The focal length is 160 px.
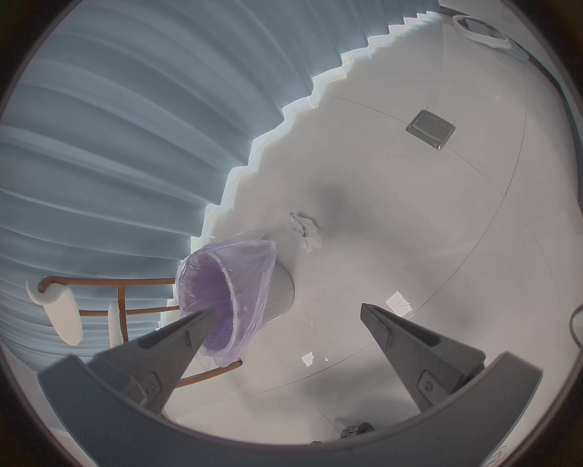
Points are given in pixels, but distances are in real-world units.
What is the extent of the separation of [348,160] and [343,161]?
0.02 meters

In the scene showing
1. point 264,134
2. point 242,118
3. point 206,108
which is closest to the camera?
point 206,108

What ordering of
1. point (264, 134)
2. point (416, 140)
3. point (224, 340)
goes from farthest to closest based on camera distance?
point (264, 134) → point (416, 140) → point (224, 340)

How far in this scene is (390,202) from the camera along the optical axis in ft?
1.15

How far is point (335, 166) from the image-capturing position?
1.459 ft

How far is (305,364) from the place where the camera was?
0.39 meters

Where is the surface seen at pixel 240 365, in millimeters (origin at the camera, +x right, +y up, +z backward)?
(-205, -534, -501)

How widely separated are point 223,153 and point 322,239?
48.9cm

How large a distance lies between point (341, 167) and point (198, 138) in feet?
1.61

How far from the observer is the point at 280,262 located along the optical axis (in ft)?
1.63

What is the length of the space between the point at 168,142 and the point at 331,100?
0.63 meters

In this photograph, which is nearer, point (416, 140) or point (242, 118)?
point (416, 140)

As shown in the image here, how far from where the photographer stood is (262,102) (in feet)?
1.50

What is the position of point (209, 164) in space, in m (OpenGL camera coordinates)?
(-0.347, 0.294, -0.596)

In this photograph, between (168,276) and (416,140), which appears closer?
(416,140)

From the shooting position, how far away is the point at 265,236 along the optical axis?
546 mm

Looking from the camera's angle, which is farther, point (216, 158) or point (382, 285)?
point (216, 158)

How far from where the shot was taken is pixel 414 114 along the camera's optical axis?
325 mm

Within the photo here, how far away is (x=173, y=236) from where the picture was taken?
69.3 centimetres

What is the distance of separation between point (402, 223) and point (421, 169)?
6.16 inches

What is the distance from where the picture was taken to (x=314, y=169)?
0.48 m

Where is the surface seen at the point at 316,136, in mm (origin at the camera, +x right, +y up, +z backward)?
(93, 343, -499)

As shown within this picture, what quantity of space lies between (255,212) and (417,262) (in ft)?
1.76
